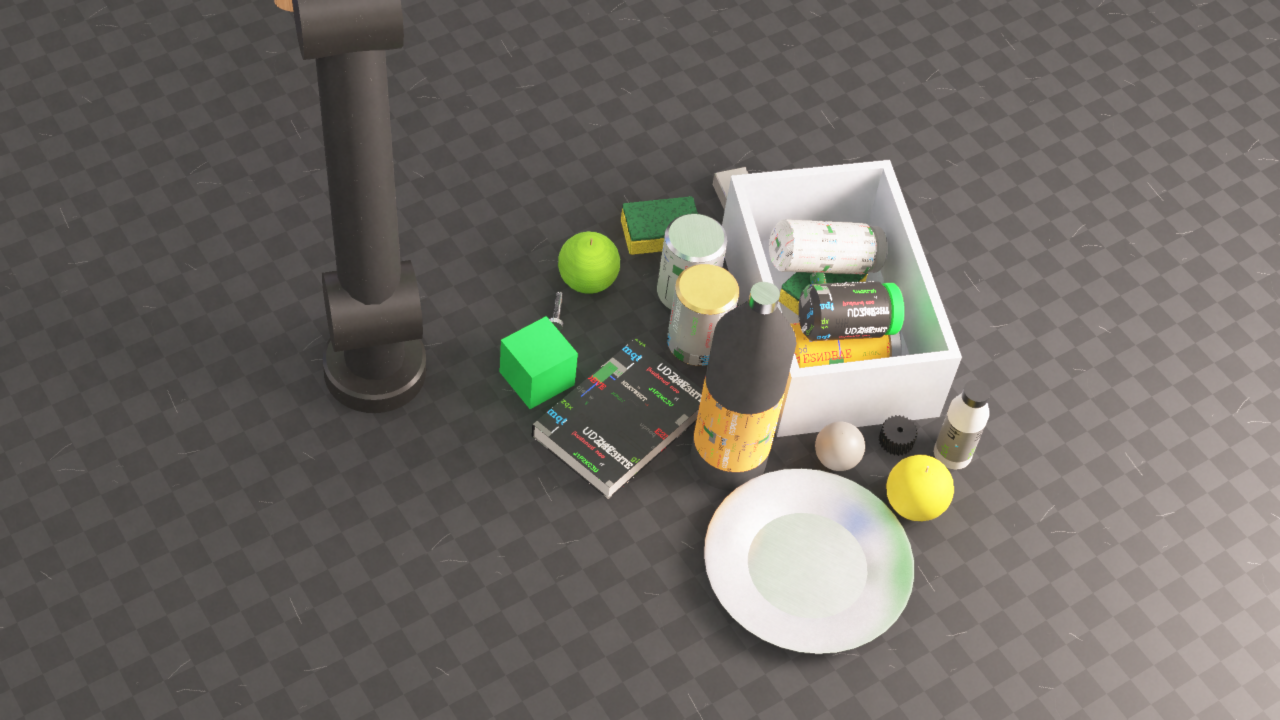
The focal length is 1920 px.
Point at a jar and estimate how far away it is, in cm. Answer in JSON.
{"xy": [827, 247], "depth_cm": 228.2}
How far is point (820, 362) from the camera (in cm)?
223.2
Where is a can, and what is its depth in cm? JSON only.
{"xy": [699, 311], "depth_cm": 220.4}
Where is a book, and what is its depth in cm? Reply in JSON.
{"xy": [620, 418], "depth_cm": 220.6}
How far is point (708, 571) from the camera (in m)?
2.106
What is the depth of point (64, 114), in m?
2.438
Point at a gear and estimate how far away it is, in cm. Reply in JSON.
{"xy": [898, 435], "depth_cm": 222.7}
